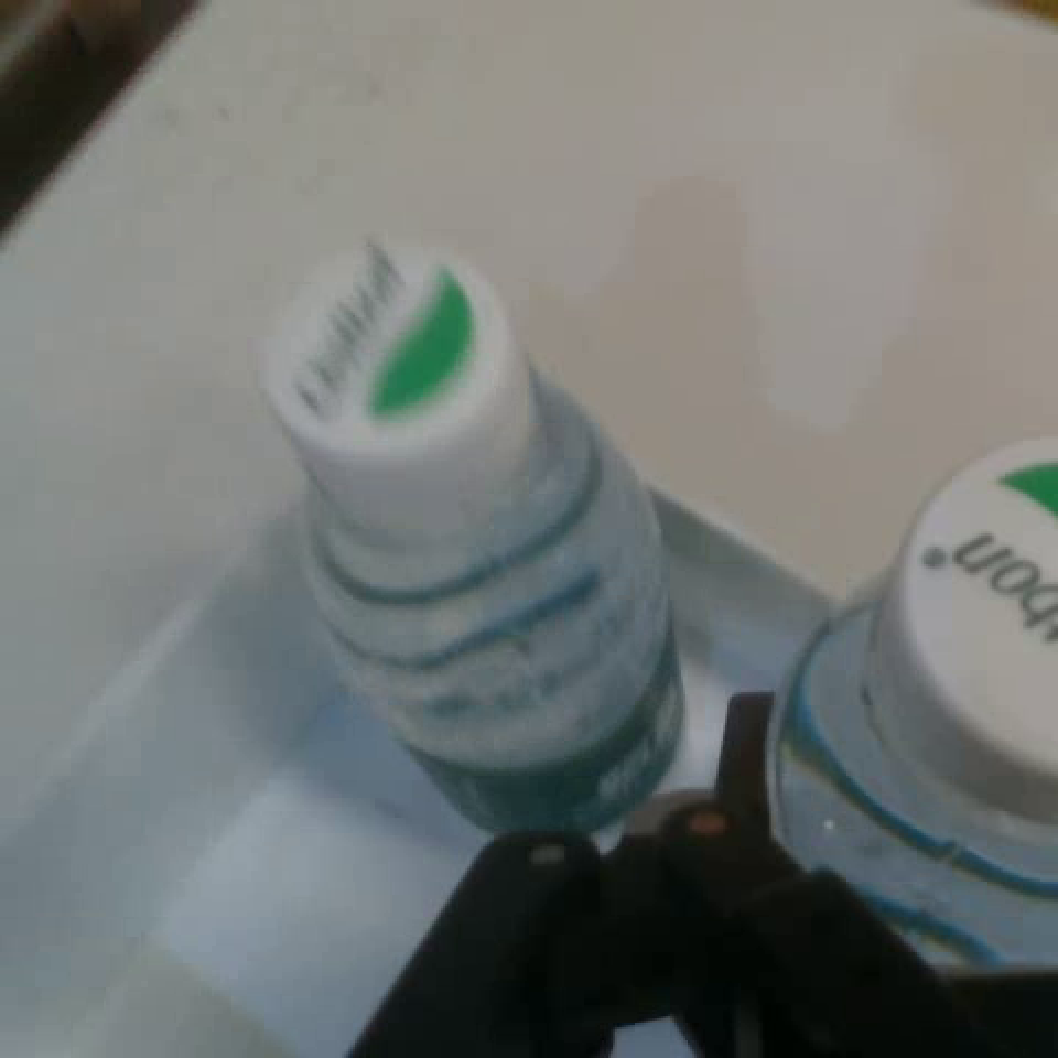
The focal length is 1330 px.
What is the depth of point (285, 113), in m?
0.447
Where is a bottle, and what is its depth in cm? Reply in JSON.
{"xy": [488, 560], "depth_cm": 20.0}
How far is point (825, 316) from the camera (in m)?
0.407
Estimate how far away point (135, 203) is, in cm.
43.3
